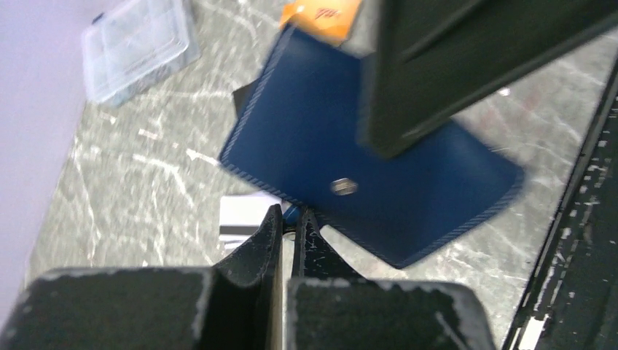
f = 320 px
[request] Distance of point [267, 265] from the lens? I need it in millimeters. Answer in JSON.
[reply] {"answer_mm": 80}
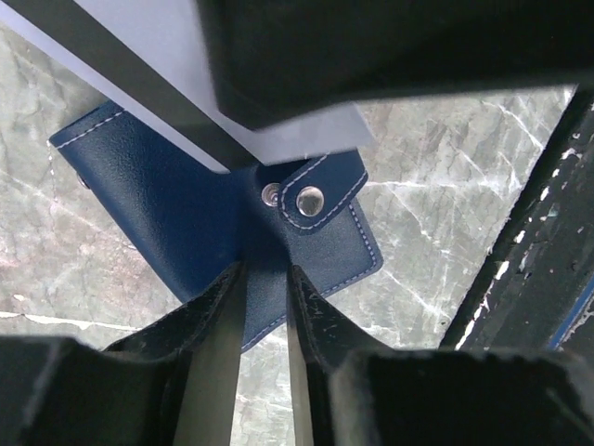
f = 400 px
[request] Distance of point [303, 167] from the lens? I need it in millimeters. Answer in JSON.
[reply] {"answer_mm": 130}
